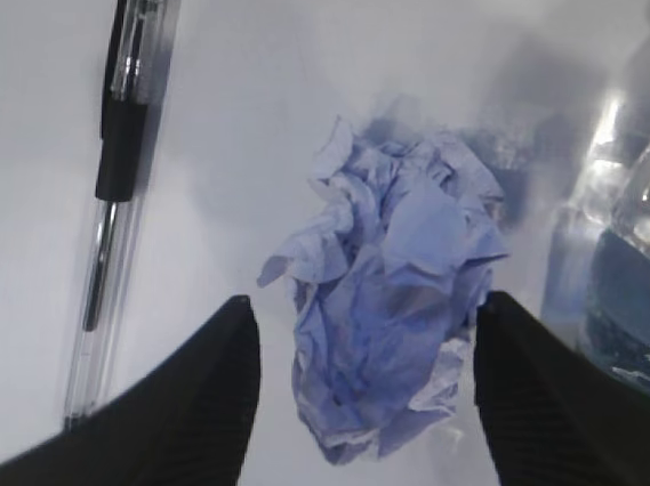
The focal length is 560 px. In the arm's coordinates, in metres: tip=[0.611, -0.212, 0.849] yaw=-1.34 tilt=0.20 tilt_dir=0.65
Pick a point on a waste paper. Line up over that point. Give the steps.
Waste paper: at (394, 282)
Spot straight below the gripper: (363, 301)
Error right in the picture ≈ 0.007 m
Error up in the picture ≈ 0.004 m
Picture right, in the arm's axes = (cos(yaw), sin(yaw)) = (cos(-1.34), sin(-1.34)) = (0.229, -0.973)
Picture up, in the arm's axes = (-sin(yaw), cos(yaw)) = (0.973, 0.229)
Move = error right * picture right + error up * picture up = 0.007 * (0.229, -0.973) + 0.004 * (0.973, 0.229) = (0.005, -0.006) m
New position = tip + move = (0.611, -0.212) + (0.005, -0.006) = (0.616, -0.218) m
Length of the move = sqrt(0.005^2 + (-0.006)^2) = 0.008 m
Lined up already (within 0.02 m)? 0.008 < 0.02, so yes
